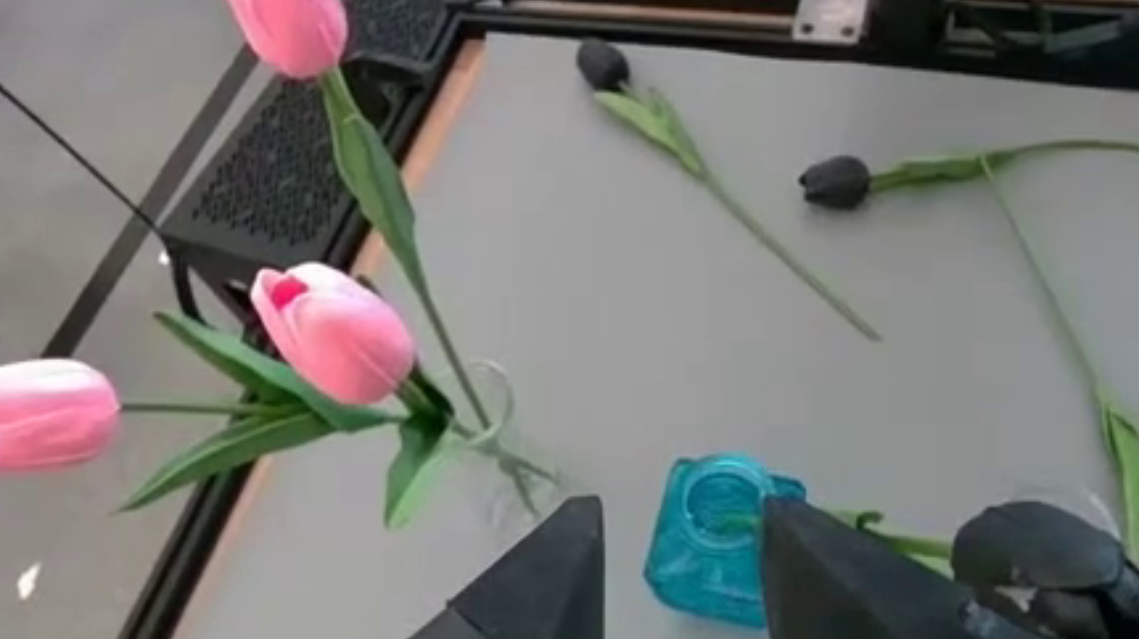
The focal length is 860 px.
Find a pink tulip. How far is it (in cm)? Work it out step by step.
Pixel: (30, 410)
Edge pixels: (17, 362), (31, 469)
Span in pixels = √((31 − 17)² + (469 − 362)²) = 108 px
Real span ≈ 3.1 cm
Depth = focal length × real span / span in pixels = 860 × 3.1 / 108 = 24.7 cm
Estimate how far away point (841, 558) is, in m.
0.09
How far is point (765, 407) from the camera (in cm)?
53.1
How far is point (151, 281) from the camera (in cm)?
182.2
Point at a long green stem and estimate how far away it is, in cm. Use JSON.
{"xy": [712, 183], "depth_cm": 61.5}
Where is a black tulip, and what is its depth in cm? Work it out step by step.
Pixel: (836, 180)
Edge pixels: (799, 183), (868, 183)
Span in pixels = 868 − 799 = 69 px
Real span ≈ 4.5 cm
Depth = focal length × real span / span in pixels = 860 × 4.5 / 69 = 56.1 cm
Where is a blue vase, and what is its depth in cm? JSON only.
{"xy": [698, 566], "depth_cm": 38.2}
